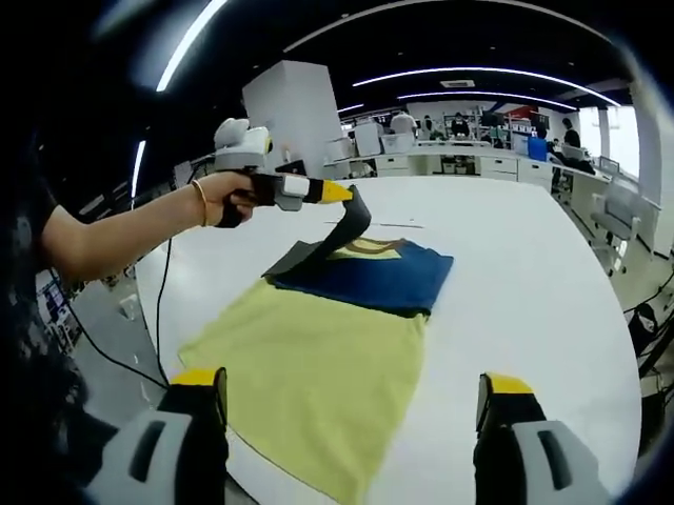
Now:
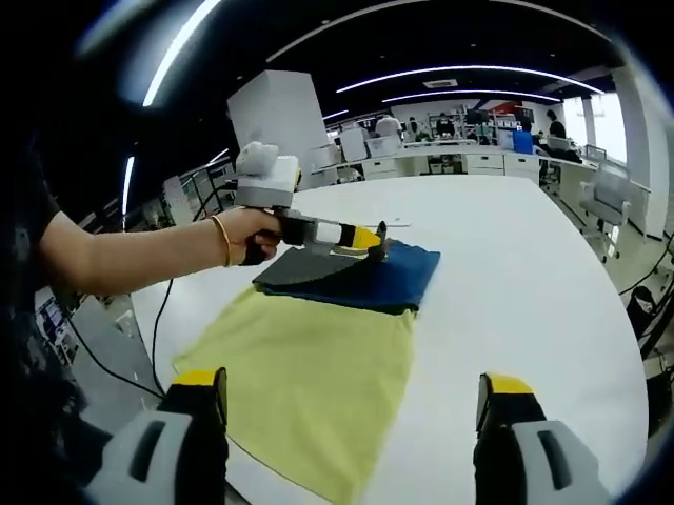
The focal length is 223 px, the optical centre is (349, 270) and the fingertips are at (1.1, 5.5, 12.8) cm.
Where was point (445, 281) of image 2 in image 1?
[457, 286]
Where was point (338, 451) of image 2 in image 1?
[344, 449]
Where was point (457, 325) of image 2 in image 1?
[467, 332]
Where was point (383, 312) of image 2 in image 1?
[395, 315]
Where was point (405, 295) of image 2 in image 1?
[418, 298]
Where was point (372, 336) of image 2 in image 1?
[382, 337]
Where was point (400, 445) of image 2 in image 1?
[405, 447]
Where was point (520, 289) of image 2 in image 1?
[529, 299]
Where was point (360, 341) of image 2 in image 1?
[369, 341]
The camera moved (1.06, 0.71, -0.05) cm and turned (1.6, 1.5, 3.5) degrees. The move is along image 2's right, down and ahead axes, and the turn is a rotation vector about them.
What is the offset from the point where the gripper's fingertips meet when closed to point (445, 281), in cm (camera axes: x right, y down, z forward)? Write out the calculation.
Same point in image 1: (457, 286)
Lens distortion: small
Without the rotation = (457, 286) rotated by (-1.6, -1.5, -3.5) degrees = (451, 286)
Shift in x = 451 − 445 = 6 px, too small to triangulate
Estimated depth ≈ 30.5 cm
Right of the camera ≈ 14.1 cm
Down from the camera ≈ 1.6 cm
Offset = (right, down, depth) − fingertips = (14.1, 1.6, 30.5) − (1.1, 5.5, 12.8) = (13.0, -3.9, 17.7) cm
Would closing now pinch that exact spot? no
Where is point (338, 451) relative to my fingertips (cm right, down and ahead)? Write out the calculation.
Same point in image 1: (344, 449)
Lens distortion: too large to triangulate
Estimated depth ≈ 14.7 cm
Right of the camera ≈ -0.9 cm
Down from the camera ≈ 15.9 cm
Offset = (right, down, depth) − fingertips = (-0.9, 15.9, 14.7) − (1.1, 5.5, 12.8) = (-2.0, 10.4, 1.9) cm
Would closing now pinch that exact spot? no
